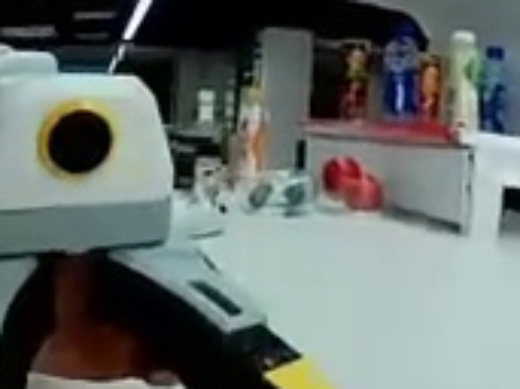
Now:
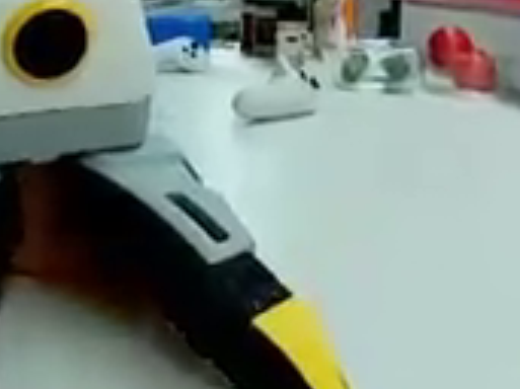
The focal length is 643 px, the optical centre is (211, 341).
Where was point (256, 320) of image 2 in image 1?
moved
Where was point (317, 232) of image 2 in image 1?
hidden
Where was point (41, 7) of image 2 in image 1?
moved
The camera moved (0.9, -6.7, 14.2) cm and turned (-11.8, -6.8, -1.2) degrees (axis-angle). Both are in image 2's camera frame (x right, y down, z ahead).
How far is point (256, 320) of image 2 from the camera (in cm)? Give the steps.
Match in image 1: it moved, so can't triangulate
Depth by eye ≈ 17.7 cm
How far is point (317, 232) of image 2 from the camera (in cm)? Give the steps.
Match in image 1: hidden, so can't triangulate
Depth by eye ≈ 32.9 cm
